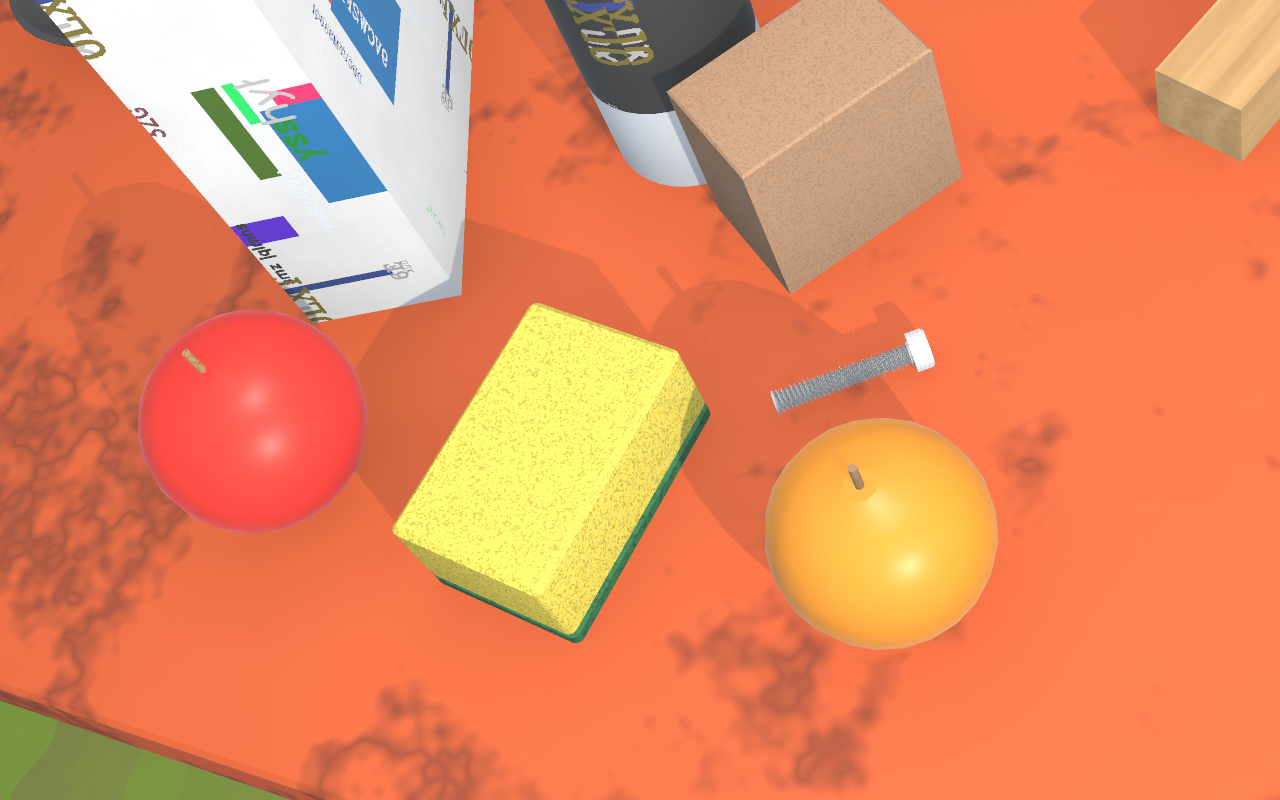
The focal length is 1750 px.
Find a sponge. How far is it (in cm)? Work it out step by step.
Pixel: (555, 470)
Edges: (479, 599), (628, 334)
Span in the image = sqrt((628 - 479)^2 + (599 - 334)^2) = 304 px
Physical span: about 9.1 cm
Depth = focal length * physical span / span in the image = 1750 * 9.1 / 304 = 52.4 cm
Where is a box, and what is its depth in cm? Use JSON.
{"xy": [819, 132], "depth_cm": 51.2}
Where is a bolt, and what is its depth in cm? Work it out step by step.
Pixel: (858, 372)
Edges: (774, 402), (929, 346)
Span in the image = sqrt((929 - 774)^2 + (402 - 346)^2) = 165 px
Physical span: about 5.0 cm
Depth = focal length * physical span / span in the image = 1750 * 5.0 / 165 = 53.0 cm
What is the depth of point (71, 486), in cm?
61.2
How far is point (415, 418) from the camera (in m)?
0.582
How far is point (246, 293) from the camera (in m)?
0.633
